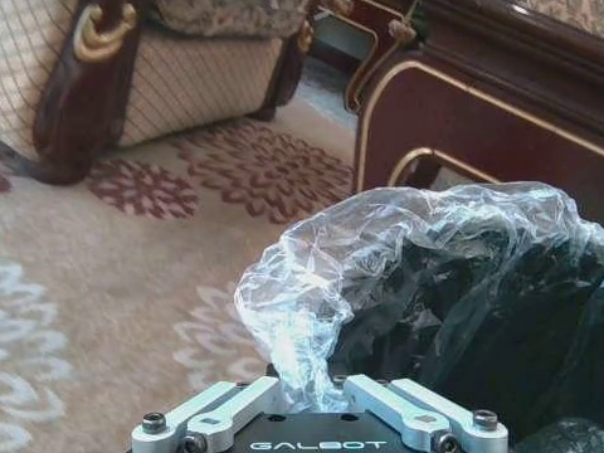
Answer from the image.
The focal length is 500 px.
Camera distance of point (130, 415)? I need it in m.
0.53 m

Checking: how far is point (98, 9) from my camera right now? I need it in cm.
73 cm

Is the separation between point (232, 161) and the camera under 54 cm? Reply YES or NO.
NO

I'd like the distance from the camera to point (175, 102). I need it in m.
1.06 m

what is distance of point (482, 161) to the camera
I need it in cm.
69 cm

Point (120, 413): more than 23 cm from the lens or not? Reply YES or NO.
YES

